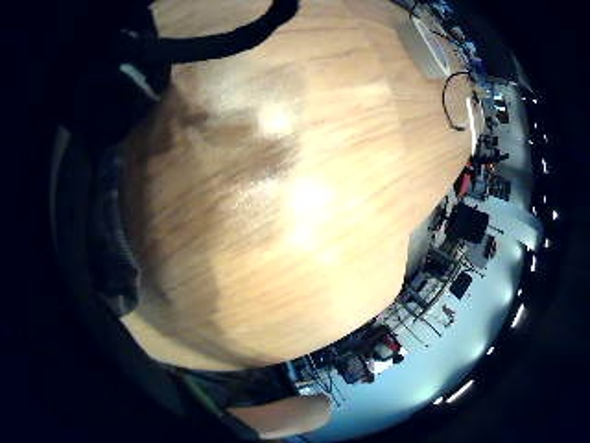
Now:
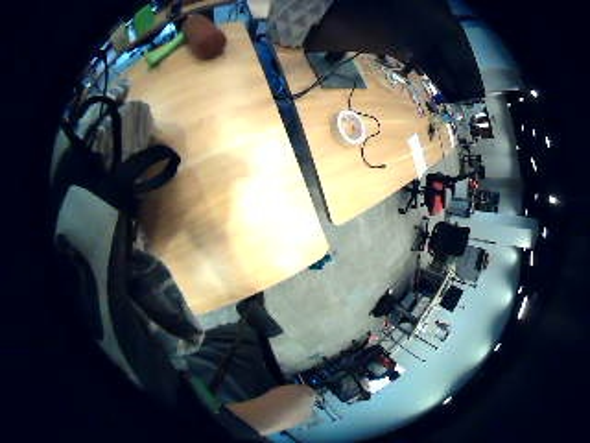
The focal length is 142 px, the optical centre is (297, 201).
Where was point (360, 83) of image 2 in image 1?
out of view
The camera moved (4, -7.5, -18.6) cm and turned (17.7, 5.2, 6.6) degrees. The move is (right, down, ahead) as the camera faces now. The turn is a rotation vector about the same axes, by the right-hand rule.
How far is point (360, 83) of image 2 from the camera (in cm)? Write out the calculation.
Match in image 1: out of view, so can't triangulate
Depth ~ 45.0 cm
